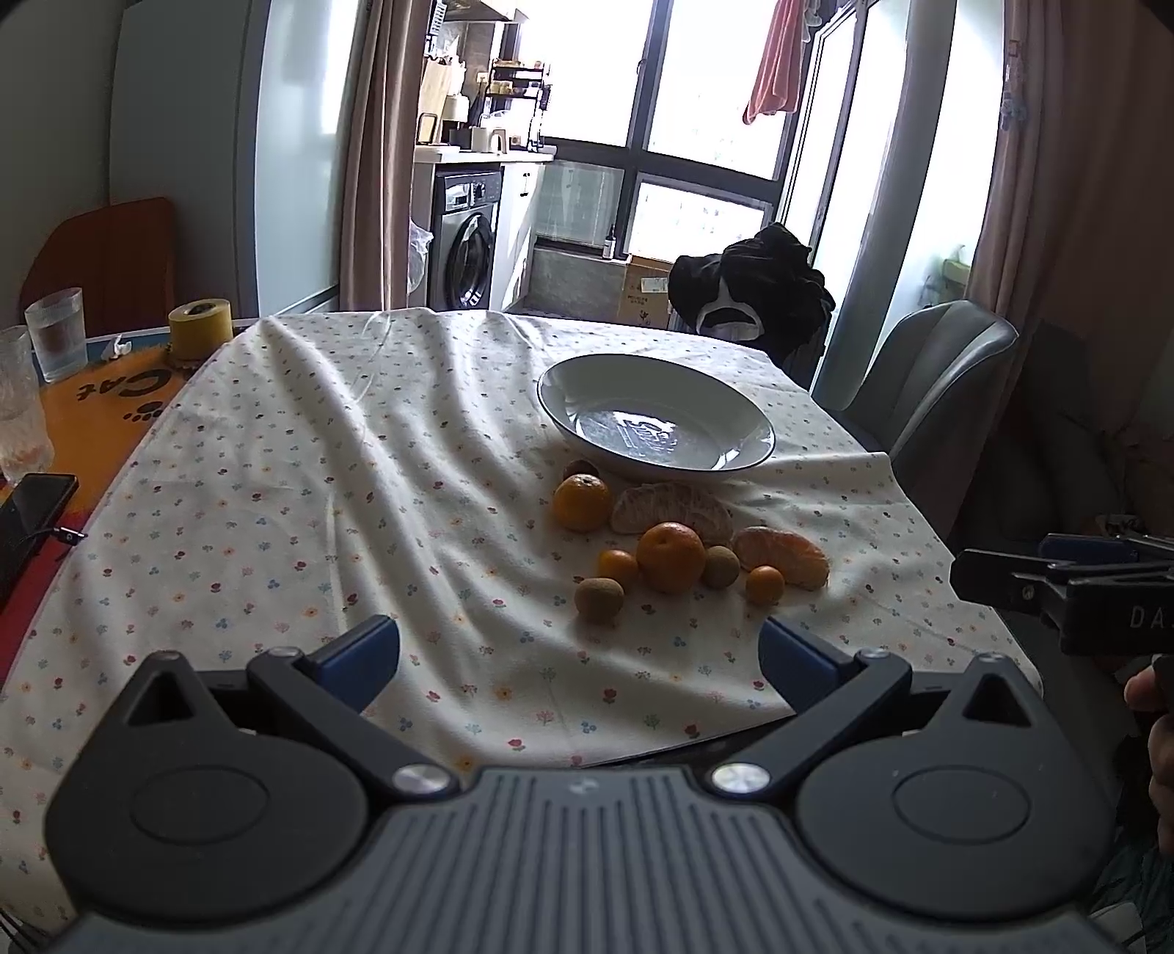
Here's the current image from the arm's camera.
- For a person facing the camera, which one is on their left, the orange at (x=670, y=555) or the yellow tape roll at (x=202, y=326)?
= the orange
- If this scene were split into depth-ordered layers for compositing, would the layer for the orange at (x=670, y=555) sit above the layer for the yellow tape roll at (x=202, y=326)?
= yes
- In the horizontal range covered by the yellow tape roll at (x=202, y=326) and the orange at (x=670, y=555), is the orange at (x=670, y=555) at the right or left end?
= right
